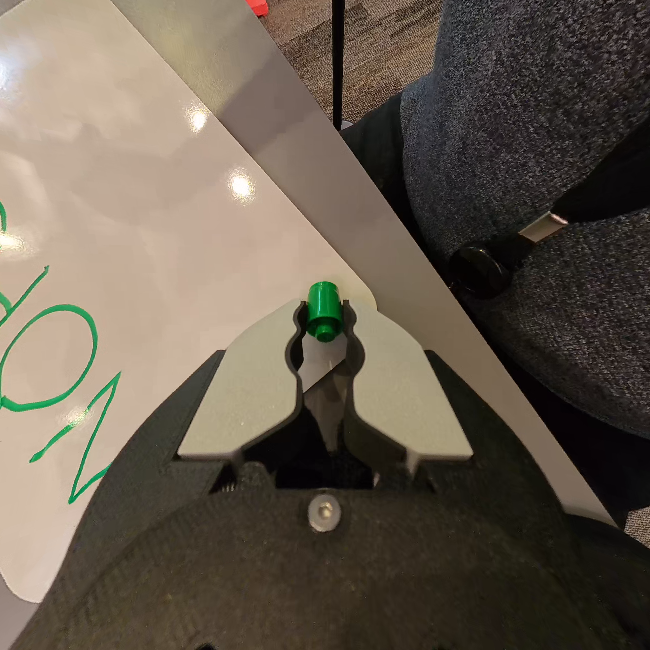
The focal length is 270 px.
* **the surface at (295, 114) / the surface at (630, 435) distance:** 32 centimeters.
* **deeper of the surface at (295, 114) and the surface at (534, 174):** The surface at (295, 114).
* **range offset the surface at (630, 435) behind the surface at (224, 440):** 13 centimeters.
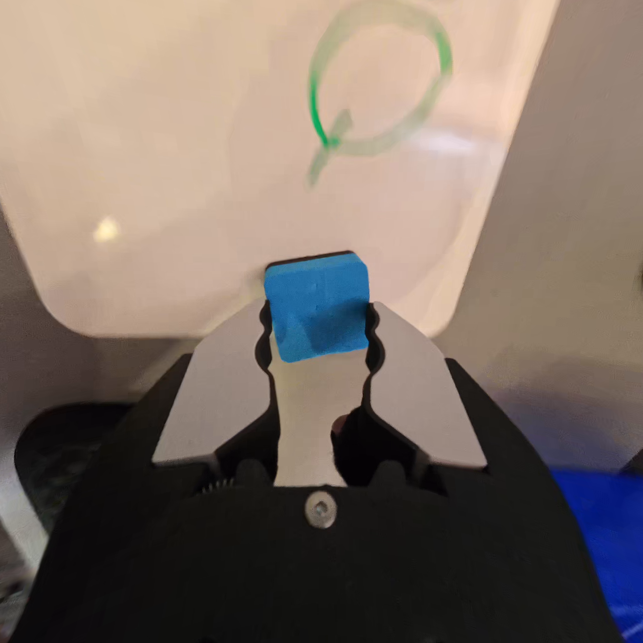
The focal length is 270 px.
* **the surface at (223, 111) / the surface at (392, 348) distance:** 12 centimeters.
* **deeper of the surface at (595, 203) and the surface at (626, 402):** The surface at (626, 402).
